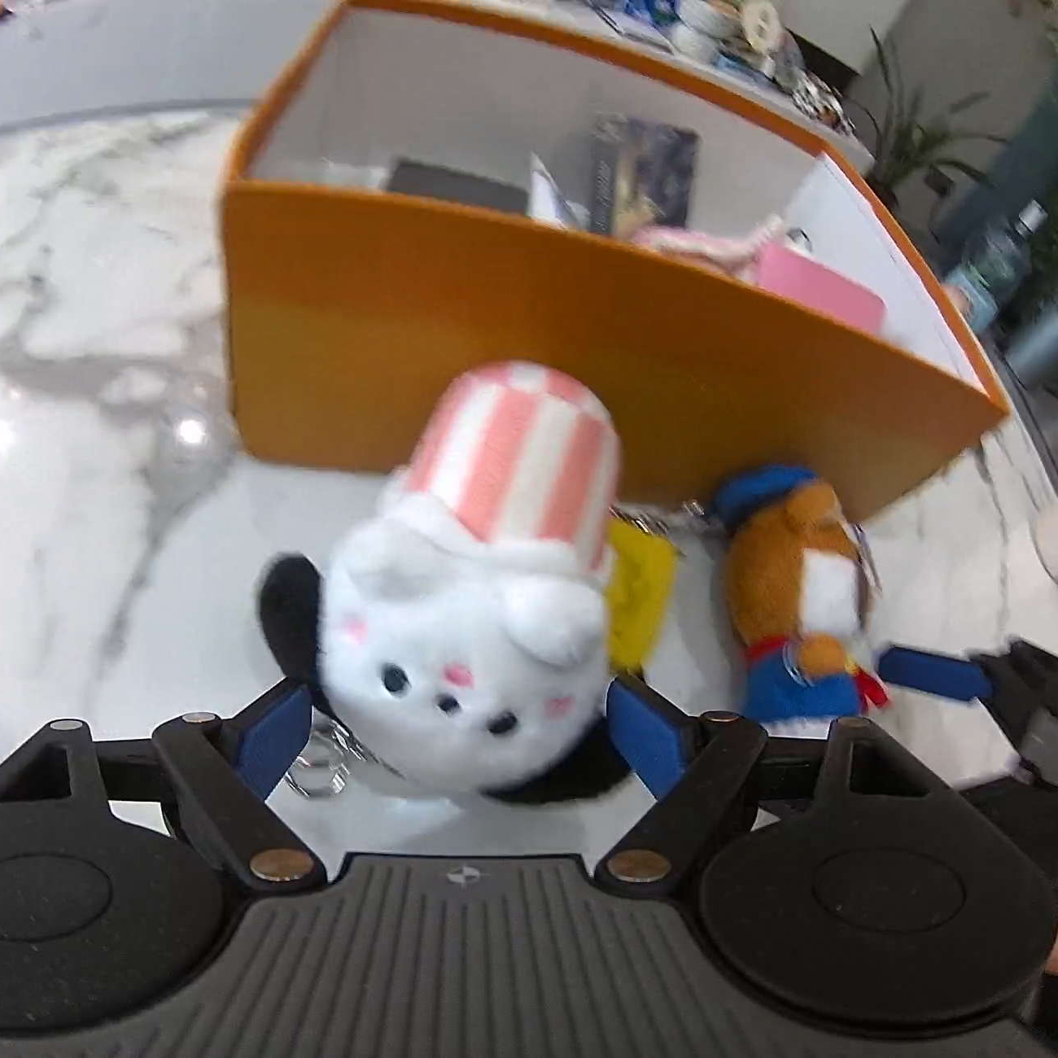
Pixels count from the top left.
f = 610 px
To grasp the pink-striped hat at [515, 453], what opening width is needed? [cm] 5.0
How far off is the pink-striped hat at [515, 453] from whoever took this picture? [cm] 13.7
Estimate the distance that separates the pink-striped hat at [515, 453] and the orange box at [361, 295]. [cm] 5.6
